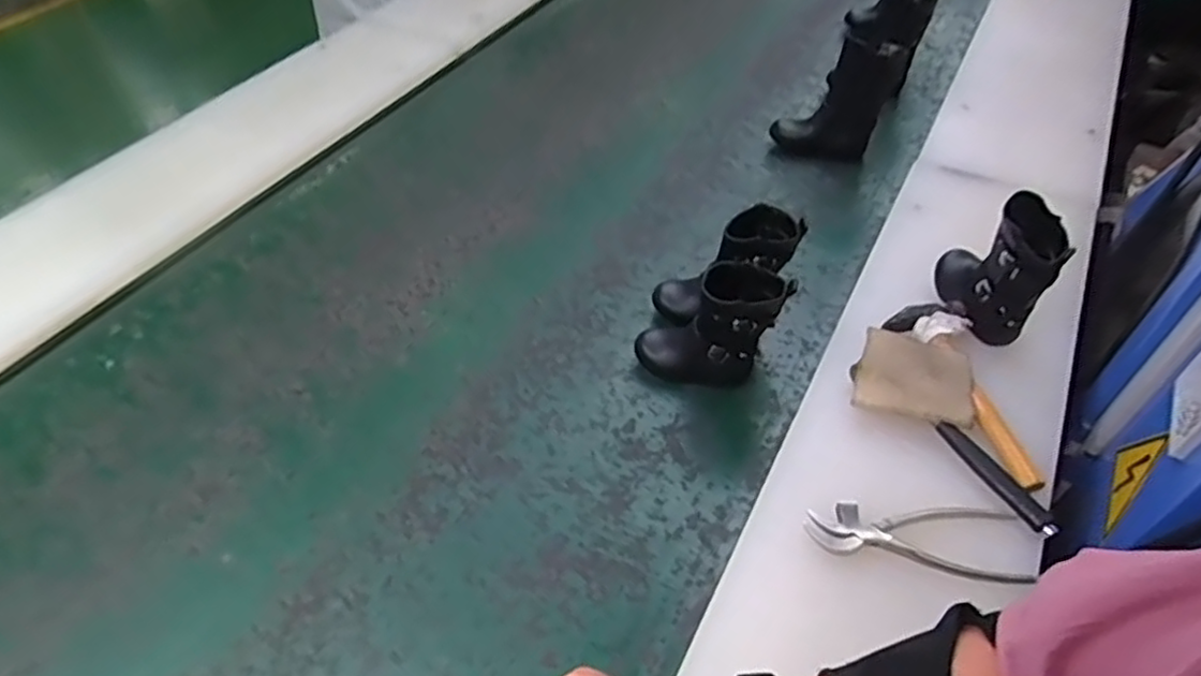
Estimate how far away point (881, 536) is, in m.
0.636
